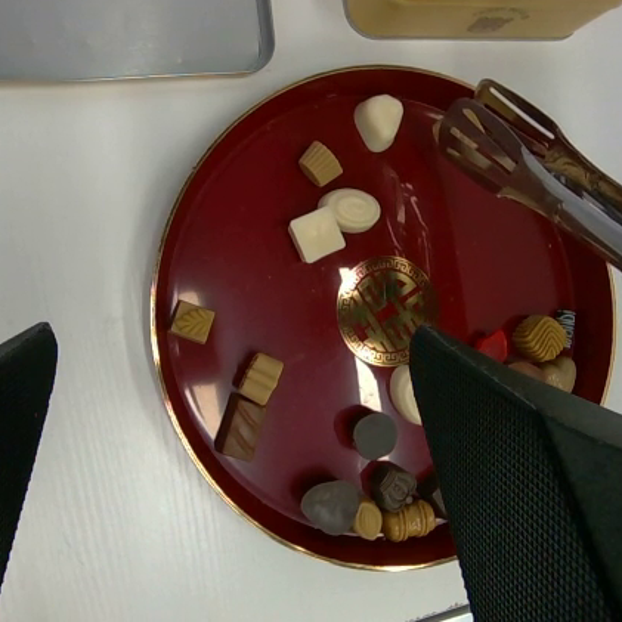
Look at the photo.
How far do the fingertips need to slide left or right to match up with the red plate at pixel 498,266 in cm? A rough figure will do.
17 to the right
tool tip to the chocolate at pixel 393,485, distance please
Use cm. A rough figure will do. Just the number.
24
How far forward, along the gripper's axis, is the red plate at pixel 498,266 from the tips of the jaws in cm? A rough figure will do. Just the number.
17
